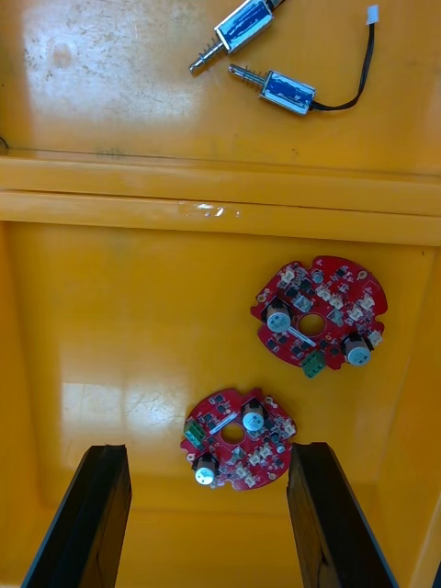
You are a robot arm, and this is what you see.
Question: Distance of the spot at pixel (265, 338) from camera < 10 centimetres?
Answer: No

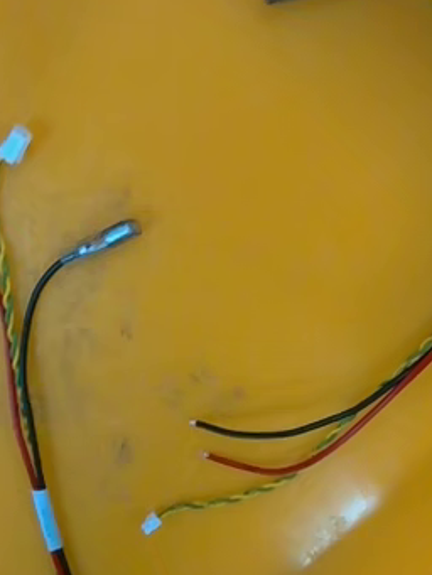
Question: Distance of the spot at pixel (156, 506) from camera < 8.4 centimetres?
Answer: No

